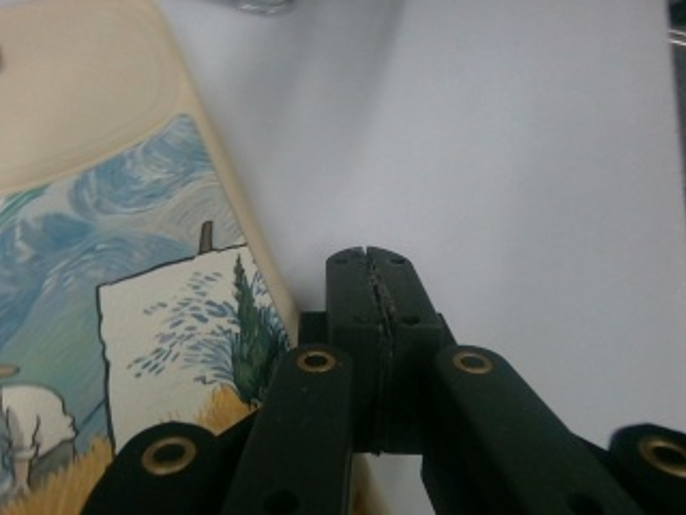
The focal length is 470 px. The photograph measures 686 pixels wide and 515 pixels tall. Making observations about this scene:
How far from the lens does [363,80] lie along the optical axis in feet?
0.48

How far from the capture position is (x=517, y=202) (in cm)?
13.5

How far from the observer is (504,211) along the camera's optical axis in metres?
0.13

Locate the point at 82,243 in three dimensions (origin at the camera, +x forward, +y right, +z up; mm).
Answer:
(101, -58, 3)

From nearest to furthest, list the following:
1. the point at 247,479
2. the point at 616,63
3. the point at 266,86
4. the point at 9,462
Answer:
the point at 247,479
the point at 9,462
the point at 266,86
the point at 616,63

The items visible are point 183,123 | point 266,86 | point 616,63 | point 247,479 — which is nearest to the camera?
point 247,479

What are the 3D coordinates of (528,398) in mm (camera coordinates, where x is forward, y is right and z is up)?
(63, 25, -19)

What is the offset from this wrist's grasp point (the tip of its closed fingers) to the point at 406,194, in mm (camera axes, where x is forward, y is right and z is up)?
(18, 13, 25)

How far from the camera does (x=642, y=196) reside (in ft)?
0.47

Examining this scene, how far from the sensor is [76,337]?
93 mm

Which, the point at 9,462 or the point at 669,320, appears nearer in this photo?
the point at 9,462

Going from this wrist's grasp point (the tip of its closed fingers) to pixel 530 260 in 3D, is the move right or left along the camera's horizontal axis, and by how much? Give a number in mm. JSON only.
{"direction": "right", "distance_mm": 46}

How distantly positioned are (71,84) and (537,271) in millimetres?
133

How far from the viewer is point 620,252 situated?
5.25 inches

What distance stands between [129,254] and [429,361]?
0.07 m

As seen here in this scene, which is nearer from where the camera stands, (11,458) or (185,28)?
(11,458)

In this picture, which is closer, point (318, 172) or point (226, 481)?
point (226, 481)

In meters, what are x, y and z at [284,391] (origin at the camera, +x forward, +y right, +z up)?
(0.061, -0.008, -0.018)

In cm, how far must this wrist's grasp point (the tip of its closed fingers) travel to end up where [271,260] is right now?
2.4

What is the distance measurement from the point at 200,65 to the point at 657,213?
0.471ft

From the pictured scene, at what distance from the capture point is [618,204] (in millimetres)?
140

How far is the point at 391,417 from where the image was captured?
0.08m

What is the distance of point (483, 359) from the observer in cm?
7.2

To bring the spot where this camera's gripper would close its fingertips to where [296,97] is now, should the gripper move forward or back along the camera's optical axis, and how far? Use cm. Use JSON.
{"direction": "forward", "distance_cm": 2.6}

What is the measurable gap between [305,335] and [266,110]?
0.08m

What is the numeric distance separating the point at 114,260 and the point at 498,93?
4.88 inches

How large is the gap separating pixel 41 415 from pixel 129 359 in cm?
1.8
